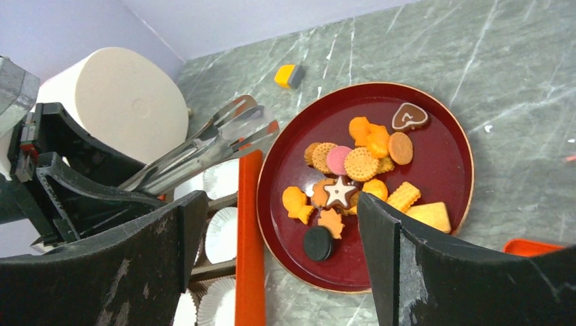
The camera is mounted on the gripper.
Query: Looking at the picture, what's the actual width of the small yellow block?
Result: 5.5 centimeters
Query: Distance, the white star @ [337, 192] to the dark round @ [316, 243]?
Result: 7.2 centimeters
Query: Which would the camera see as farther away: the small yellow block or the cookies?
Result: the small yellow block
